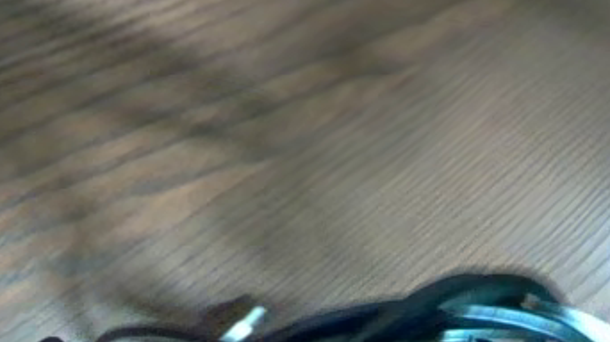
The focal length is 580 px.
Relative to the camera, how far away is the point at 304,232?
0.272 meters

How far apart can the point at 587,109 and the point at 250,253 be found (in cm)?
24.3

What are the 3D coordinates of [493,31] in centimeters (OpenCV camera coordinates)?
(11.0, -8.3, 34.8)

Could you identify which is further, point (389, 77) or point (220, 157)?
point (389, 77)

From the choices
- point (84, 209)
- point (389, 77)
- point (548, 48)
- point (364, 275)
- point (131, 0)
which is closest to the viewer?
point (84, 209)

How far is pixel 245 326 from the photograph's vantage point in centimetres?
25.2

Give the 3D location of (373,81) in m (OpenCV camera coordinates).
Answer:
(0.035, -0.047, 0.304)

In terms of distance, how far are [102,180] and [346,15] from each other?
0.152m

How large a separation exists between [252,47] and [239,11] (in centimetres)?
1.8

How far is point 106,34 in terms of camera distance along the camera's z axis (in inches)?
9.68

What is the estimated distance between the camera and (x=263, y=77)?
276 mm

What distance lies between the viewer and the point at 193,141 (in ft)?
0.838

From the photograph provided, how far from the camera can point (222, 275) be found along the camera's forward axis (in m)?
0.251

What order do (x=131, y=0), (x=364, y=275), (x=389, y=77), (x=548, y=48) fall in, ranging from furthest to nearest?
(x=548, y=48) > (x=389, y=77) > (x=364, y=275) > (x=131, y=0)

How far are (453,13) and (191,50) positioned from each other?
6.27 inches

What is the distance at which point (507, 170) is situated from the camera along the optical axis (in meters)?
0.334

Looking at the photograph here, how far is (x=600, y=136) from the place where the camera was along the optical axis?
0.373 m

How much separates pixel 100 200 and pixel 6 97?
56 mm

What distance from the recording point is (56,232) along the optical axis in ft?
0.735

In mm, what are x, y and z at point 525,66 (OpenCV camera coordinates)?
(131, -62, 355)

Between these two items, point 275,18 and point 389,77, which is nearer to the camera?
point 275,18

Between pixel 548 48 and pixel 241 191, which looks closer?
pixel 241 191

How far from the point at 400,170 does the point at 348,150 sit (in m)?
0.031
